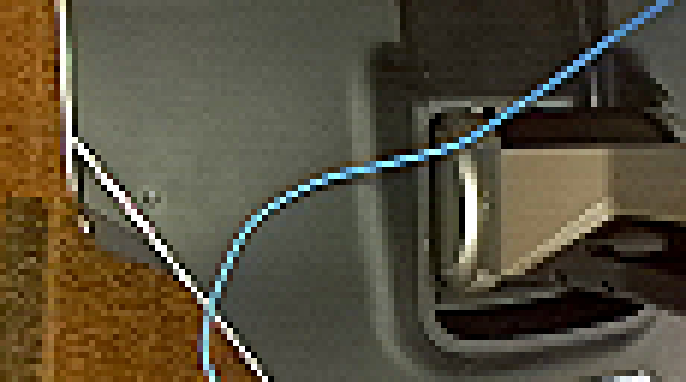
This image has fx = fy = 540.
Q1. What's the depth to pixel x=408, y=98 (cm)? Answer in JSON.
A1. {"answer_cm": 37.0}

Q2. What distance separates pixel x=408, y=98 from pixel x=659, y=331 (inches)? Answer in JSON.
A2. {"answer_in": 11.6}

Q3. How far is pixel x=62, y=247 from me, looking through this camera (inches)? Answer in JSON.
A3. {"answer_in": 25.2}

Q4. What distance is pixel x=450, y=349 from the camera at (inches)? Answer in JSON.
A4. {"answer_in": 14.2}

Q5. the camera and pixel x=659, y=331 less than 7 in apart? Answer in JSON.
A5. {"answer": false}

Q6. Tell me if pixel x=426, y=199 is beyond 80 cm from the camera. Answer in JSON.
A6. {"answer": false}

